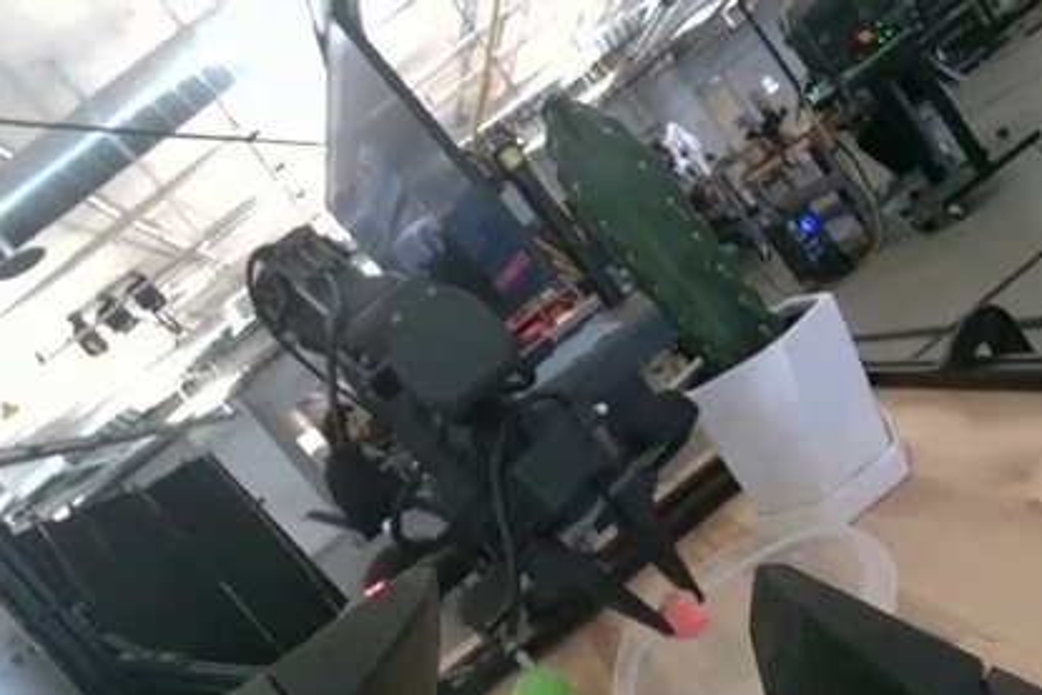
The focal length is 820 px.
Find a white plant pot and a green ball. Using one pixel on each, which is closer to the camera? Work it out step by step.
White plant pot: pixel (794, 425), depth ≈ 56.5 cm
Green ball: pixel (543, 693), depth ≈ 62.2 cm
Depths: 56.5 < 62.2
Answer: white plant pot
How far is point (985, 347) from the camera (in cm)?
64.3
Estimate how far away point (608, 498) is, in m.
0.472
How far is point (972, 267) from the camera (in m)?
3.747
